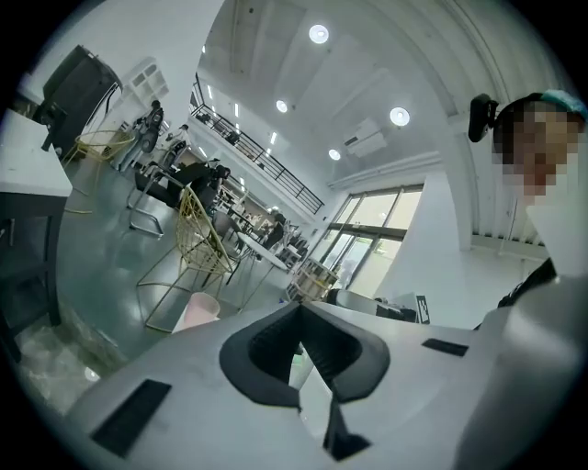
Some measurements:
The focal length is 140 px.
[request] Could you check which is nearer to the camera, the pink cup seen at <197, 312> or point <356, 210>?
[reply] The pink cup seen at <197, 312> is nearer the lens.
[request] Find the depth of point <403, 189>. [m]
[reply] It's 3.526 m away.
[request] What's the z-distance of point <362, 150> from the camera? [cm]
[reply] Maybe 416.0 cm.
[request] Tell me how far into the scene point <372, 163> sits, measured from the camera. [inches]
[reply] 176.6 in or so.
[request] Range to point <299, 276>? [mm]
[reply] It's 2642 mm away.
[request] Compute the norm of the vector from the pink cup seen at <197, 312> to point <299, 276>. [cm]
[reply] 249.4 cm
